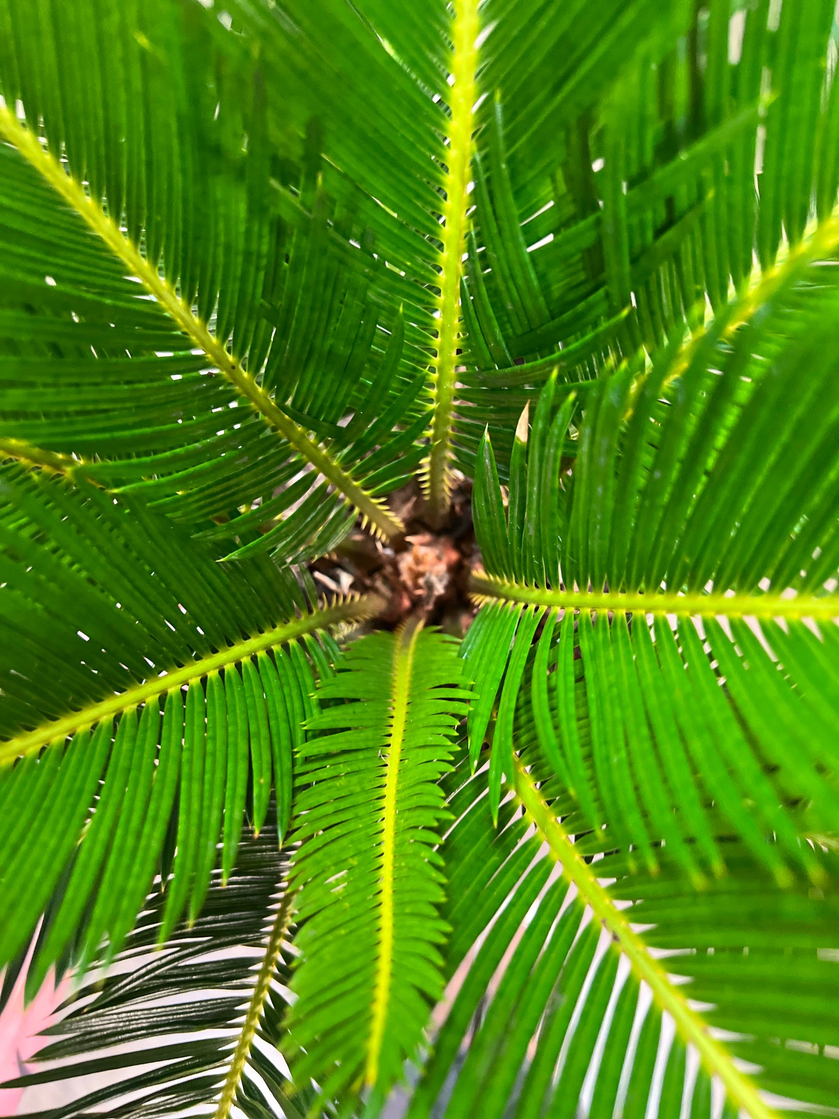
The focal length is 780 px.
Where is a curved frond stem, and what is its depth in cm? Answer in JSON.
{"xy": [388, 836], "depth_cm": 34.6}
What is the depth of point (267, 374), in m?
0.389
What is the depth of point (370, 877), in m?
0.336
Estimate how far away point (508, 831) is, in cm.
35.9
